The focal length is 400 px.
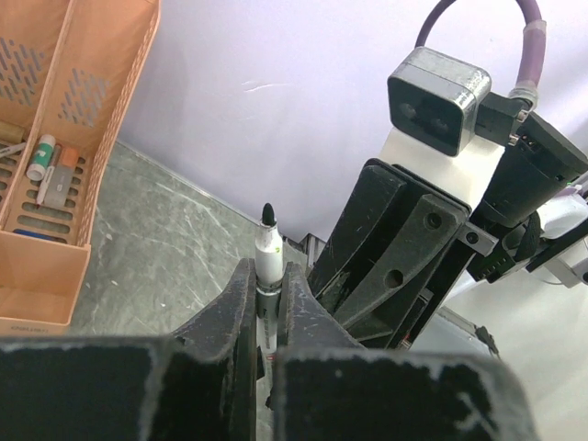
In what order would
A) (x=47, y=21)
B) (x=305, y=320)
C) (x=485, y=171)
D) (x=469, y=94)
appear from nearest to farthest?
(x=305, y=320) < (x=469, y=94) < (x=485, y=171) < (x=47, y=21)

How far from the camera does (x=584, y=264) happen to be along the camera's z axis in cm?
77.4

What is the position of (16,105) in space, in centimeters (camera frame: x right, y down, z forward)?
(-37.8, -15.7, 53.3)

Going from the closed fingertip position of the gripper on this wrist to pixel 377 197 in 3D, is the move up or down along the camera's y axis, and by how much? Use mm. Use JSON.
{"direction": "up", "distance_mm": 30}

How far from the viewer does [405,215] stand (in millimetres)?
197

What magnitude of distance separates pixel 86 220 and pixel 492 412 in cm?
51.3

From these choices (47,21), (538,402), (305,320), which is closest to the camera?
(305,320)

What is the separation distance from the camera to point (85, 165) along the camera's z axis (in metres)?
0.588

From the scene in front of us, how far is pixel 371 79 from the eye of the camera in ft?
2.105

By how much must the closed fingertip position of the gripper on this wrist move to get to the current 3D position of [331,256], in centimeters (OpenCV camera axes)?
(2.6, 0.0, 5.2)

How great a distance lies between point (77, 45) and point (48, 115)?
0.114 m

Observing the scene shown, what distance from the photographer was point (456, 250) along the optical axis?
20.9 centimetres

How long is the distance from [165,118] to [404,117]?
1.973 ft

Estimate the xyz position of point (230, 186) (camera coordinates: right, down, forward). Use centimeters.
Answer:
(-12.5, -6.8, 78.1)

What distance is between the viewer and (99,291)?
1.575 feet

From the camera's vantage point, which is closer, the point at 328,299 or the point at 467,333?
the point at 328,299

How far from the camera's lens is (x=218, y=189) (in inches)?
31.03

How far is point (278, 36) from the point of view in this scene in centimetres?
61.5

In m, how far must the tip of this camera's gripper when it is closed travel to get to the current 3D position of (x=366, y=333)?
0.084

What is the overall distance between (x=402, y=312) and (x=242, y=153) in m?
0.584

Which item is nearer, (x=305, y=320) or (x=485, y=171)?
(x=305, y=320)

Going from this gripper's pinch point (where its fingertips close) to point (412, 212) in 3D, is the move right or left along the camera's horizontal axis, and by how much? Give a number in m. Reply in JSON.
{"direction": "right", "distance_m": 0.064}

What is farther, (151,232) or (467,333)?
(467,333)

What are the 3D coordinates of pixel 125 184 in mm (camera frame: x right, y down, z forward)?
(-267, -58, 626)

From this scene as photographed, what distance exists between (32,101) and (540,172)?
1.968ft

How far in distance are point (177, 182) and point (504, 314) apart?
98.2 cm

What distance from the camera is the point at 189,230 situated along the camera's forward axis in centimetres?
64.3
